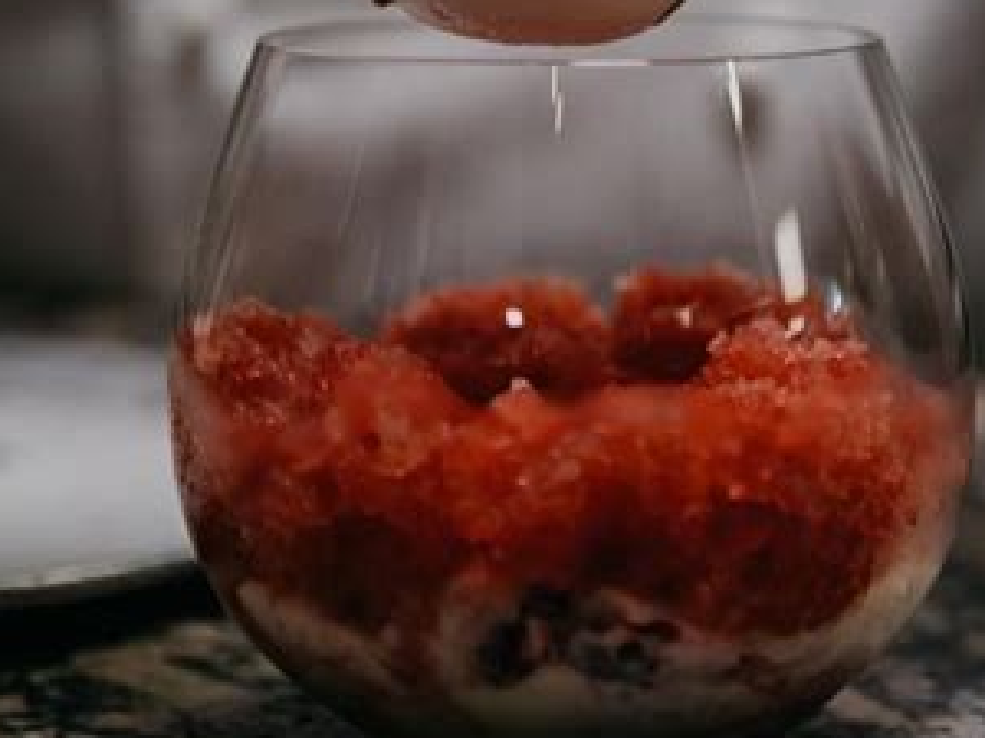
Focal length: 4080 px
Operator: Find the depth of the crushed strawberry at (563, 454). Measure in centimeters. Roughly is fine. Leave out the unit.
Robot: 47
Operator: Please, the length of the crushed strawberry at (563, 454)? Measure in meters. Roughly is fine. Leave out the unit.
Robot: 0.09
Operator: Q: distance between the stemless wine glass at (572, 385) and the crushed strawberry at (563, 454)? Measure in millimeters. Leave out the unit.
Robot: 30
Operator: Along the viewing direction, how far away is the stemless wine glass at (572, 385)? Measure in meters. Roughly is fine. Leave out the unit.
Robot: 0.50
